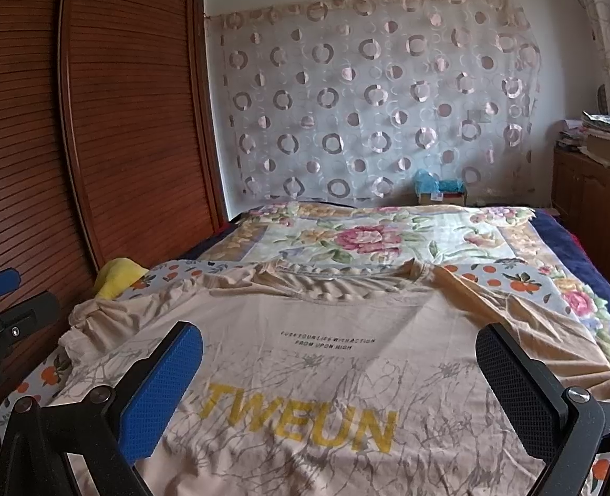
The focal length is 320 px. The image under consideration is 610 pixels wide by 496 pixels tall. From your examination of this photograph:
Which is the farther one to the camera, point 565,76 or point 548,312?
point 565,76

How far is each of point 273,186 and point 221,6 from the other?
1.428 meters

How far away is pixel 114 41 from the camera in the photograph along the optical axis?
763 mm

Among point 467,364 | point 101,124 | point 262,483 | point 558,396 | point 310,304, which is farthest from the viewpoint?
point 101,124

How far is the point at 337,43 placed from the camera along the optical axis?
5.851ft

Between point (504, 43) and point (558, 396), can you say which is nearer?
point (558, 396)

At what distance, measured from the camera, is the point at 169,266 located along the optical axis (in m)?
0.567

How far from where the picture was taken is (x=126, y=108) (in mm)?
890

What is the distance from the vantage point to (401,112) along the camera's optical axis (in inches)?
73.65

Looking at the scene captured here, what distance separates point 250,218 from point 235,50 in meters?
1.342

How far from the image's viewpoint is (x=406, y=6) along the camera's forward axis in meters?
1.557

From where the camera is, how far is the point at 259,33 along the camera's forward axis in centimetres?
187.3

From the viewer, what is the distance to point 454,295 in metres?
0.374

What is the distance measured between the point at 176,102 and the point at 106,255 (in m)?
0.656

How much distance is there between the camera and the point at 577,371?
8.45 inches

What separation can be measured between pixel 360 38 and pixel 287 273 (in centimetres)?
187.5

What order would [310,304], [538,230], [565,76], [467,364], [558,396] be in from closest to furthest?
[558,396] → [467,364] → [310,304] → [538,230] → [565,76]

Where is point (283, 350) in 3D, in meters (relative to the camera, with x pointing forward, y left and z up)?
(0.336, 0.024, -0.107)

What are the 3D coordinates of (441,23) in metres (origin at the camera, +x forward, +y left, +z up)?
(1.547, -0.805, 1.387)

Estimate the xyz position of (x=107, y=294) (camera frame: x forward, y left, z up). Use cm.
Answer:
(59.2, 41.5, -9.9)

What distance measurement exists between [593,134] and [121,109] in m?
2.141

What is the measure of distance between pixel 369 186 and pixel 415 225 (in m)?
0.888

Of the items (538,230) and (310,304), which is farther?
(538,230)
